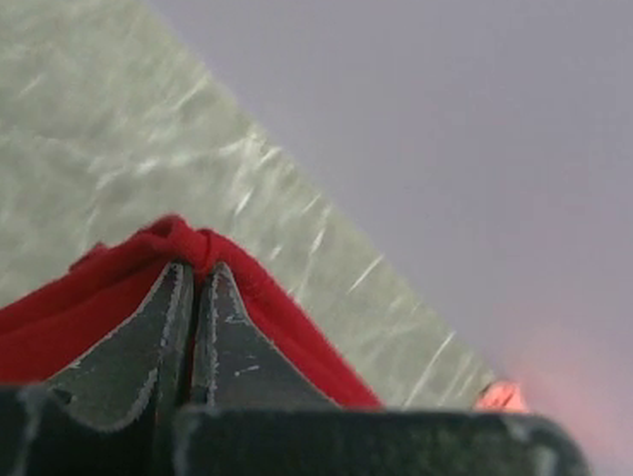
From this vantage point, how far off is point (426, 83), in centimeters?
Roughly 54.5cm from the viewpoint.

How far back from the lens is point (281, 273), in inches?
Somewhere near 26.2in.

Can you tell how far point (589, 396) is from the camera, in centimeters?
It's roughly 83.6cm from the lens.

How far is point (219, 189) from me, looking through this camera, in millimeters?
Somewhere near 623mm.

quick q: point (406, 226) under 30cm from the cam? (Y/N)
N

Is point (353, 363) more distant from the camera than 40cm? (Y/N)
Y

